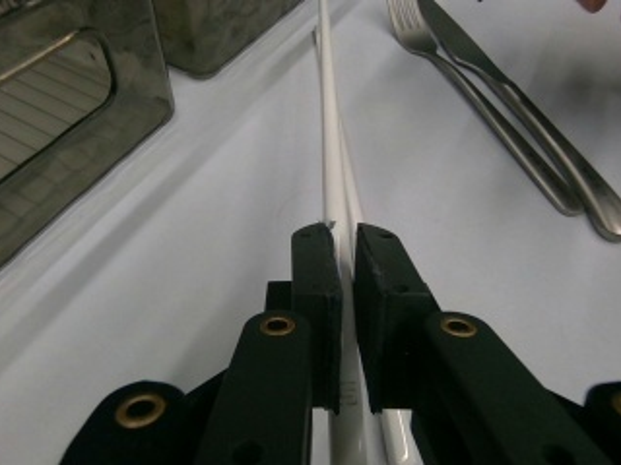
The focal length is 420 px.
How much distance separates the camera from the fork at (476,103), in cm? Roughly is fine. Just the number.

23

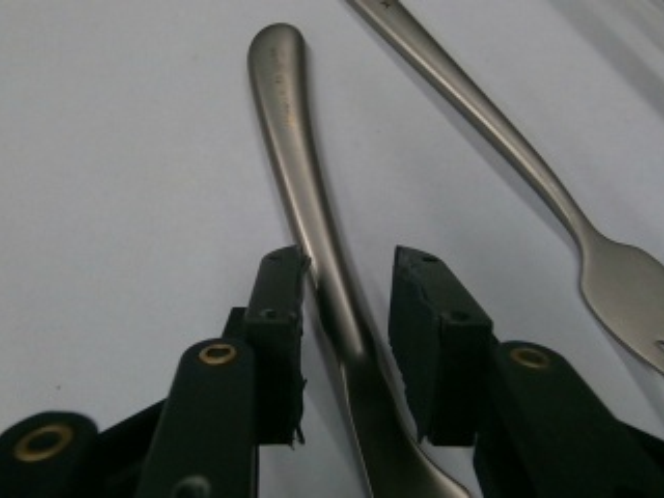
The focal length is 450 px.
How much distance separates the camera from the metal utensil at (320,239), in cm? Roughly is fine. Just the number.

11

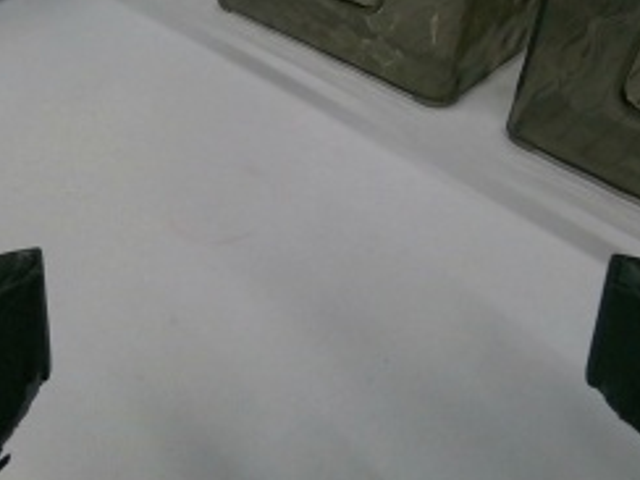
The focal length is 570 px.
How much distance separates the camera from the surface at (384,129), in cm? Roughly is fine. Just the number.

23

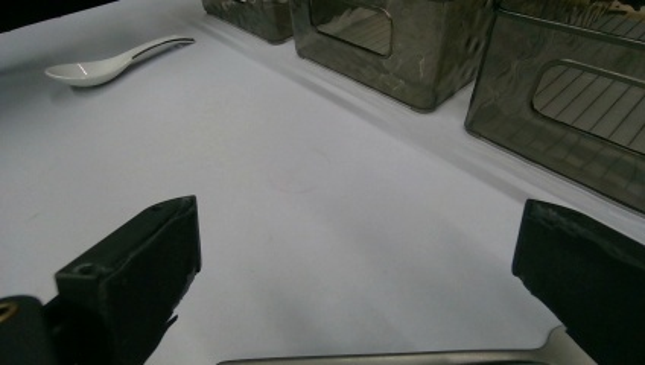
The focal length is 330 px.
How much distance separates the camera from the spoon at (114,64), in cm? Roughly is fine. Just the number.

32

